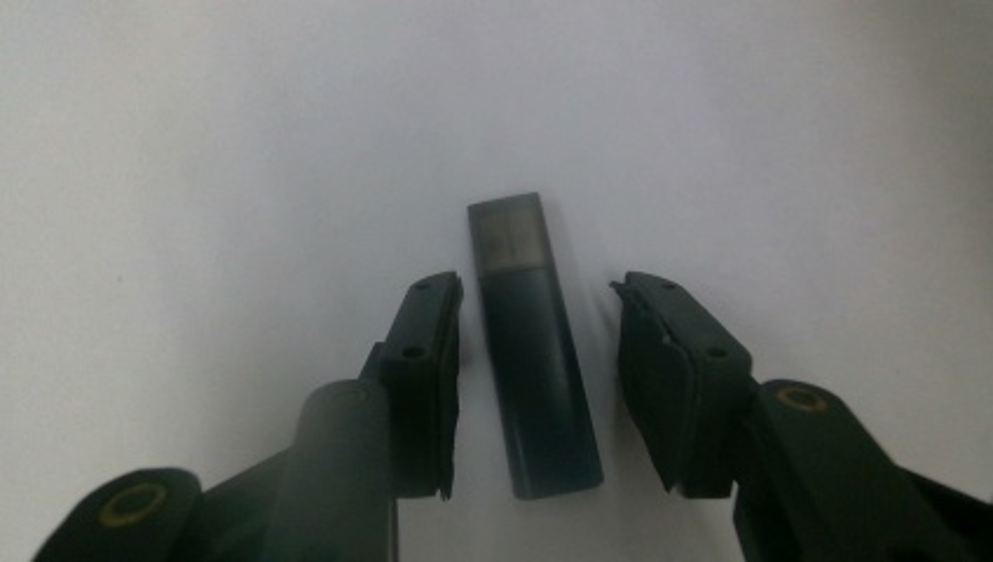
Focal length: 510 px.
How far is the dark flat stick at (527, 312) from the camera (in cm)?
10.4
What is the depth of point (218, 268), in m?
0.119
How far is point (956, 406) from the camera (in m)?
0.105
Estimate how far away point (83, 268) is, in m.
0.121
